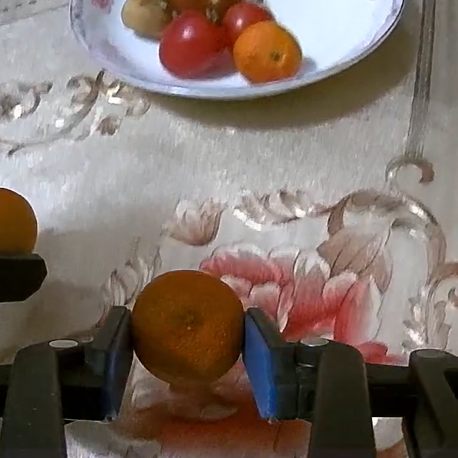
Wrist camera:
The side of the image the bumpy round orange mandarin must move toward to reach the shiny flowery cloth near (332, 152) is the right.
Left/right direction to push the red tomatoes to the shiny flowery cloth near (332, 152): right.
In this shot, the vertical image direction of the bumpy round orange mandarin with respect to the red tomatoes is down.
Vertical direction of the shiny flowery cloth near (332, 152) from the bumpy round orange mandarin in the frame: up
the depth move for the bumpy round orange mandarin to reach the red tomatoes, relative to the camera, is farther
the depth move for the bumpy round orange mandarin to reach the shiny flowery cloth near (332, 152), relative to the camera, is farther
